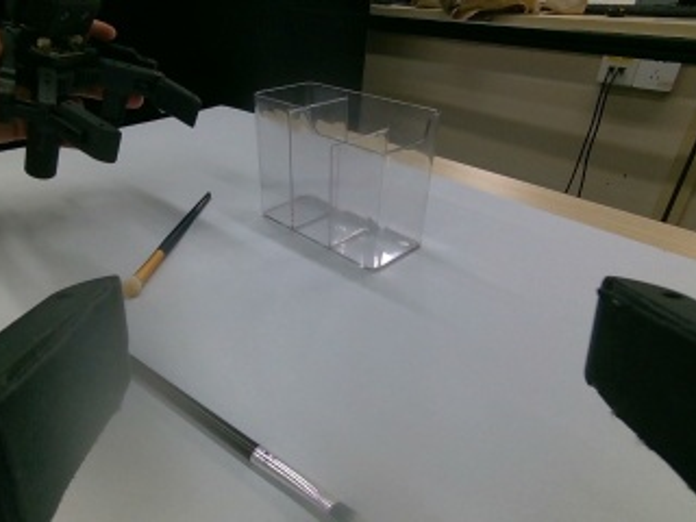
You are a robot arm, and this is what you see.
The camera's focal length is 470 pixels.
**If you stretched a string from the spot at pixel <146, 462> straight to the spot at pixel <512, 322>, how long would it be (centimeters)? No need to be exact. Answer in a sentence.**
distance from the spot at pixel <146, 462> to the spot at pixel <512, 322> is roughly 21 centimeters

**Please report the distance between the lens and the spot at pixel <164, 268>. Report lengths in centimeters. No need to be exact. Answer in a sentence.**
The distance between the lens and the spot at pixel <164, 268> is 32 centimeters.

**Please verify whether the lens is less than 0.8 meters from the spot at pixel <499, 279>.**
yes

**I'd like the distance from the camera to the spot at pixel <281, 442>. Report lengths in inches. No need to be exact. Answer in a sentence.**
Looking through the camera, the spot at pixel <281, 442> is about 8 inches away.

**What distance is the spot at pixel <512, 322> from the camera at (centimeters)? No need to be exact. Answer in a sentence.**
The z-distance from the camera to the spot at pixel <512, 322> is 28 centimeters.

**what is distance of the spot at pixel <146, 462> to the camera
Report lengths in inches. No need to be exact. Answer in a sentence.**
In camera coordinates, the spot at pixel <146, 462> has a depth of 8 inches.

